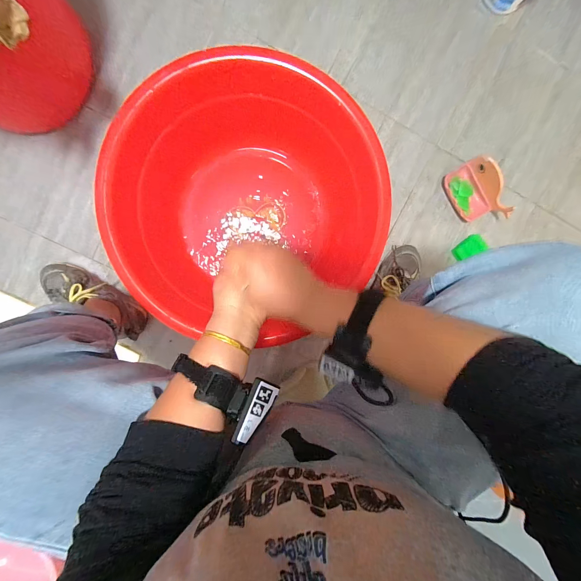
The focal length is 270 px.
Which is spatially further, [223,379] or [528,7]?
[528,7]

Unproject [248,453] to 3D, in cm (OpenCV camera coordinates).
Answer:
(-4.5, 17.6, 29.6)

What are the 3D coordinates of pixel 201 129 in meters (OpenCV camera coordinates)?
(-0.169, -0.305, 0.520)

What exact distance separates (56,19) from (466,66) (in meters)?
0.821

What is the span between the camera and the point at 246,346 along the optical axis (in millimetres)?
316

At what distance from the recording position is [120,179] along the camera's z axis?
45.1 centimetres

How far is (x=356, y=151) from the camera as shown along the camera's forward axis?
470mm

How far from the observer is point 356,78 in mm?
604

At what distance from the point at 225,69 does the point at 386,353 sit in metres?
0.482

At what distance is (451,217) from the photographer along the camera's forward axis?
25.72 inches

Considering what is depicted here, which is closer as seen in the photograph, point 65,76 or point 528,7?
point 65,76

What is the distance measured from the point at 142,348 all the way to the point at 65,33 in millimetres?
629

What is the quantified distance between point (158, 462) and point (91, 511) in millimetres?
54

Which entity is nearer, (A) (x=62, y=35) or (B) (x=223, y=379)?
(B) (x=223, y=379)

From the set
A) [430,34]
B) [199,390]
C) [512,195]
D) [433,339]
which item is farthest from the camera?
[512,195]

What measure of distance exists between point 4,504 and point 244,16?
2.778 ft

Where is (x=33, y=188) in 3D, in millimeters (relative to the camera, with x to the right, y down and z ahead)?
(-545, -217, 579)

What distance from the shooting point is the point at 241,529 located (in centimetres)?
17.3

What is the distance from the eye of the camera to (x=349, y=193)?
53.4cm

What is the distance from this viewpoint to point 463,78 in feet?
2.011

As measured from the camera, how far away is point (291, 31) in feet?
1.902

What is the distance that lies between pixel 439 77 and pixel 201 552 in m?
0.868

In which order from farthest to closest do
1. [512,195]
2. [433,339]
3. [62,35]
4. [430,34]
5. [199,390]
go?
1. [512,195]
2. [430,34]
3. [62,35]
4. [199,390]
5. [433,339]
